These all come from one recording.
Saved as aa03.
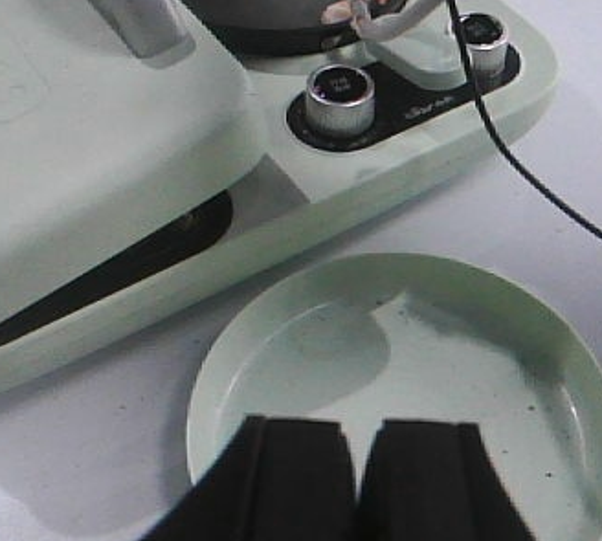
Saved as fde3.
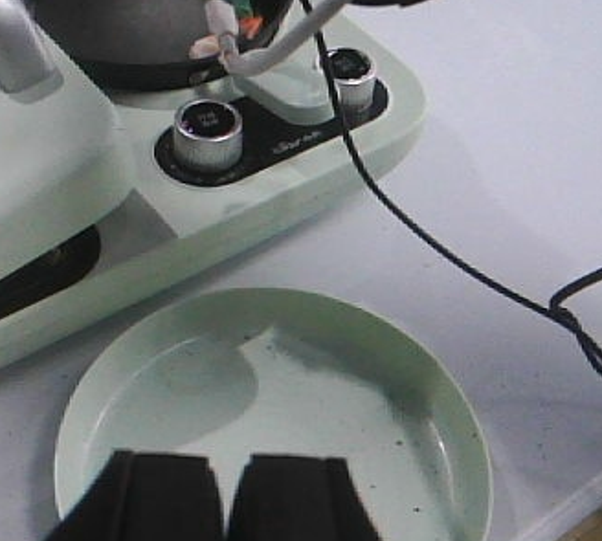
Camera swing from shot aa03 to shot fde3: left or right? Right.
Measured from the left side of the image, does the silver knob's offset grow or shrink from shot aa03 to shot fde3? Shrink.
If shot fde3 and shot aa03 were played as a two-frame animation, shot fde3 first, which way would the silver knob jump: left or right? Right.
